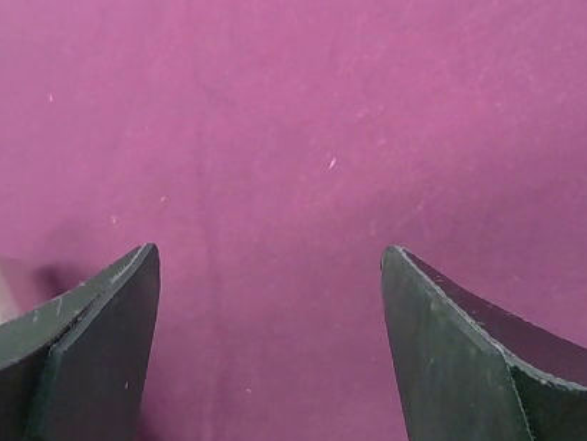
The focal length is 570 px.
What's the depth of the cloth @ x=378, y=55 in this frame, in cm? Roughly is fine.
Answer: 29 centimetres
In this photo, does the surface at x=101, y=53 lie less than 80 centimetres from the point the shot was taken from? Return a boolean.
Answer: true
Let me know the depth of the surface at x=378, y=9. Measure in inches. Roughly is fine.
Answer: 12 inches
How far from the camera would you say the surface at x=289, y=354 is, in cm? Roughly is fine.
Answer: 28 centimetres
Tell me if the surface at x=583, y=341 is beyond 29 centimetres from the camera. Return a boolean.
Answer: false
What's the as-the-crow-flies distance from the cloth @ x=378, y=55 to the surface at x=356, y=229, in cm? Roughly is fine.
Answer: 9 centimetres
